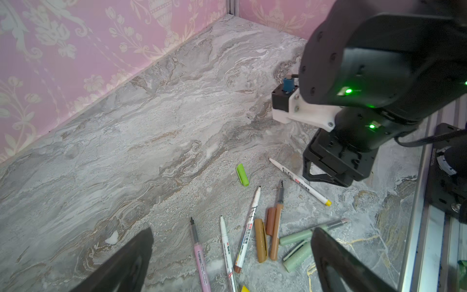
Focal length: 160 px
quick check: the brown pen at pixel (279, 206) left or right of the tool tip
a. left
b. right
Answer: b. right
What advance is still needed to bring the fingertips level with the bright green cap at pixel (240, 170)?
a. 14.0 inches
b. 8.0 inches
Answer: b. 8.0 inches
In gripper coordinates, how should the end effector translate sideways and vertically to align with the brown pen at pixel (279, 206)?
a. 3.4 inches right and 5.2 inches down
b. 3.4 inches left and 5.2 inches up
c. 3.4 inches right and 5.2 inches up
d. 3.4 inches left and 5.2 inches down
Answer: a. 3.4 inches right and 5.2 inches down
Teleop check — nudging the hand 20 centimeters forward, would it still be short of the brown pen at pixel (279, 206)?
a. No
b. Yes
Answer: a. No
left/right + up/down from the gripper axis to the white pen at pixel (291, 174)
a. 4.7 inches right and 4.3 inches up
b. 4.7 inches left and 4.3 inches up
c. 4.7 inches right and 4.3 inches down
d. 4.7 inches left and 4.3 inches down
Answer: c. 4.7 inches right and 4.3 inches down
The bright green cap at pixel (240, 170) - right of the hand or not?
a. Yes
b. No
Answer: a. Yes
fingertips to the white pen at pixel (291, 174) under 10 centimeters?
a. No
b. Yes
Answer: a. No
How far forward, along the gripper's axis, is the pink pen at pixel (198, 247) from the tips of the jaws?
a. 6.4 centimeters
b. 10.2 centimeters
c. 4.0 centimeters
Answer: b. 10.2 centimeters
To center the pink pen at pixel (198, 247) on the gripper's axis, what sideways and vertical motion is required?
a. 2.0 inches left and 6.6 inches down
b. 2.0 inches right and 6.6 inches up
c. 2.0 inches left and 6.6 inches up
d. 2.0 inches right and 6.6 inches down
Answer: a. 2.0 inches left and 6.6 inches down
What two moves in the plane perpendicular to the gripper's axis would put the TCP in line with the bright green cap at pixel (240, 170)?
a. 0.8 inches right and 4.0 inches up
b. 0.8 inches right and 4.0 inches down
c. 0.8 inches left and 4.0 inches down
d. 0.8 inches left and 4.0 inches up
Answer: b. 0.8 inches right and 4.0 inches down
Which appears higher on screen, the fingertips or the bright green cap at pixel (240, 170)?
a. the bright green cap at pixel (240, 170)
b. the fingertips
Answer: a. the bright green cap at pixel (240, 170)
